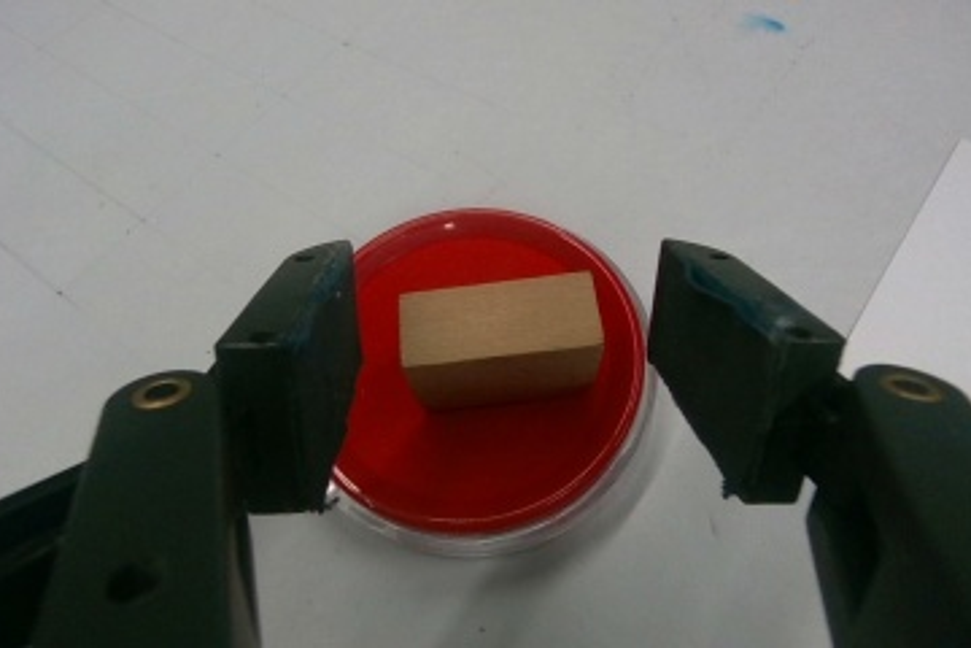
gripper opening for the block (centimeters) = 3.6
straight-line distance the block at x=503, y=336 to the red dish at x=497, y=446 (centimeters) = 2.7
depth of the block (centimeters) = 10.2
